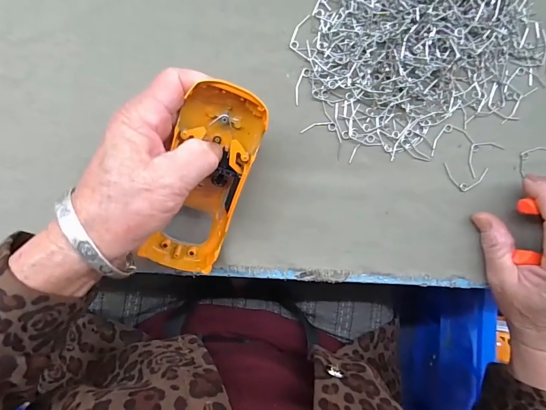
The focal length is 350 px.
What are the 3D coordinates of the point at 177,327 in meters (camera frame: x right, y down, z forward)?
(-0.088, 0.113, 0.328)

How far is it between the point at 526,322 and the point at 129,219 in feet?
0.97

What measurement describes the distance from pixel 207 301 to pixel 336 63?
0.873 feet

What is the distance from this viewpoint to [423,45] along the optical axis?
0.877 feet

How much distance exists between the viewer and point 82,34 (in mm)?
265

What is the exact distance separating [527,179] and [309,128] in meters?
0.17

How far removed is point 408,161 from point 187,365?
0.23 m

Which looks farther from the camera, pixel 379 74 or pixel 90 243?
pixel 379 74

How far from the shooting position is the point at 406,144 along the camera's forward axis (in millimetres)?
281

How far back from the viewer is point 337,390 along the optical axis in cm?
24.6

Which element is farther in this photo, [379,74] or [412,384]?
[412,384]

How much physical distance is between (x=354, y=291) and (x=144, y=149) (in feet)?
0.93

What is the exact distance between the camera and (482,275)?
0.29 meters

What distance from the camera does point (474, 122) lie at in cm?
28.5

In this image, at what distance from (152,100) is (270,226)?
0.13m

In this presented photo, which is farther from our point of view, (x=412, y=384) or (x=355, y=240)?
(x=412, y=384)

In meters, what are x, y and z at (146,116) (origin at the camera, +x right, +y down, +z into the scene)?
(-0.070, -0.049, 0.198)

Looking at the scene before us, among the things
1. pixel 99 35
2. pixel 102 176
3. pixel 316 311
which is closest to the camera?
pixel 102 176

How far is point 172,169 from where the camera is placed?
0.635ft

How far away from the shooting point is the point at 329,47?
27.1 centimetres

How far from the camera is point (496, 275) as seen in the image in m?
0.27

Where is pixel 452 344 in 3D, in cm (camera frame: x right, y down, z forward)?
(26.7, 20.8, 51.7)

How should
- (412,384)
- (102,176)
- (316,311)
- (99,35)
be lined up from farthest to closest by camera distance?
1. (412,384)
2. (316,311)
3. (99,35)
4. (102,176)
